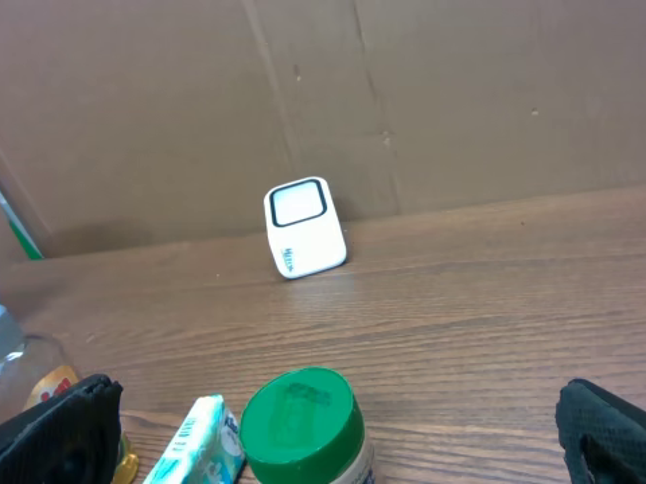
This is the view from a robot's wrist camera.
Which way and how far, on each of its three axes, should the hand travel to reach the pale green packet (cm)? 9.4 centimetres left, then 16.8 centimetres down, then 12.1 centimetres forward.
